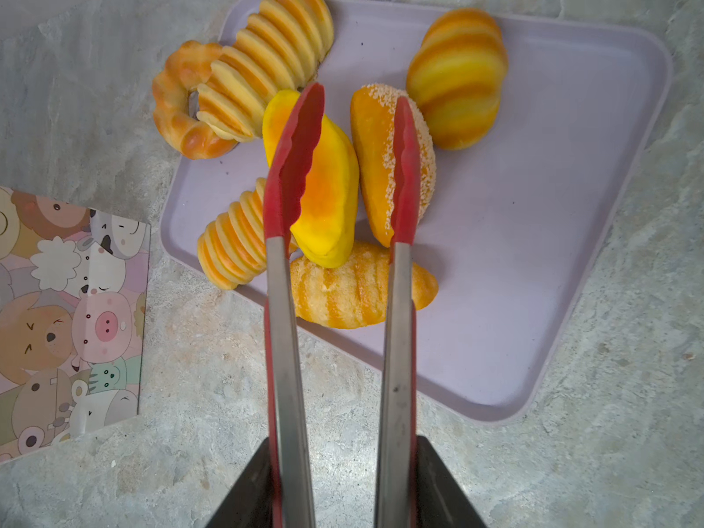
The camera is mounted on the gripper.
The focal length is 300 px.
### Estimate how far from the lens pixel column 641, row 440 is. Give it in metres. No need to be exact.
0.19

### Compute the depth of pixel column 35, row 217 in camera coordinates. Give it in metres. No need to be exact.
0.25

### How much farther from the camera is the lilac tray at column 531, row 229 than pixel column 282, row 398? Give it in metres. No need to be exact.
0.13

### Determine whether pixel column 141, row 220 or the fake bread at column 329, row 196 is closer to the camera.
fake bread at column 329, row 196

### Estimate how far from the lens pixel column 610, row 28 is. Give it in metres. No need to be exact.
0.22

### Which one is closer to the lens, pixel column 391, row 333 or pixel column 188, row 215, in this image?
pixel column 391, row 333

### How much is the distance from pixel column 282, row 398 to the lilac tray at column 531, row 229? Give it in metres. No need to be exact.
0.21

